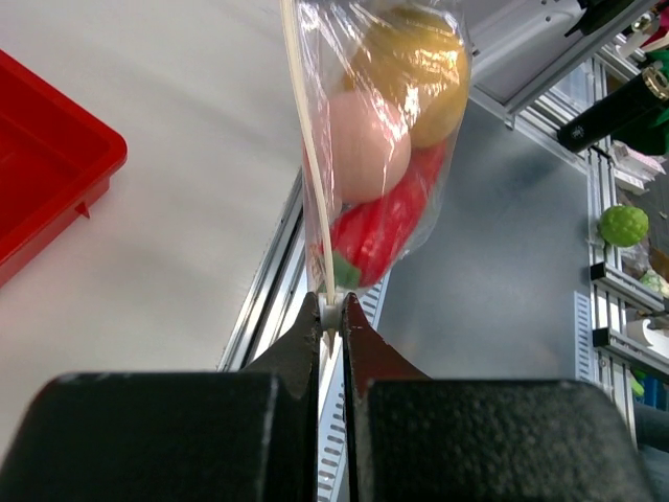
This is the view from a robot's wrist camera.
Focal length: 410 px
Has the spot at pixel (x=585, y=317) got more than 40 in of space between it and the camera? no
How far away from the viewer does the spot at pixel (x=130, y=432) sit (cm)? 3.2 cm, roughly.
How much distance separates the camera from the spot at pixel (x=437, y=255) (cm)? That's 56.9 cm.
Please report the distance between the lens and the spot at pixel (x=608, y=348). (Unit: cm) Looks like 63.4 cm.
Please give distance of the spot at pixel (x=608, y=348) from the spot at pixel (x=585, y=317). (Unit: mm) Around 56 mm.
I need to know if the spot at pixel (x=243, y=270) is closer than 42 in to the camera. yes
